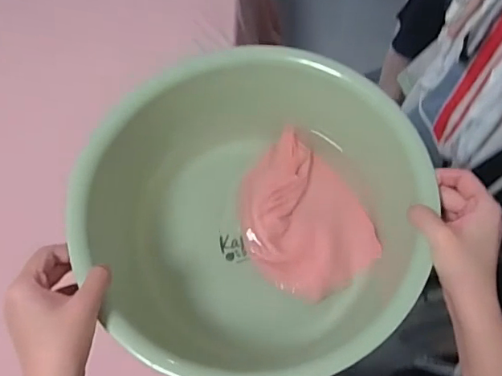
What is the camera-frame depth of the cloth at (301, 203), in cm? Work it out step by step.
Edge pixels: (247, 172), (353, 278)
Real size across the line of sight ~ 15.6 cm
Size in pixels = sqrt((353 - 247)**2 + (278 - 172)**2) = 150 px
Focal length ~ 500 px
Distance = focal length * real size / size in pixels = 500 * 15.6 / 150 = 52.0 cm
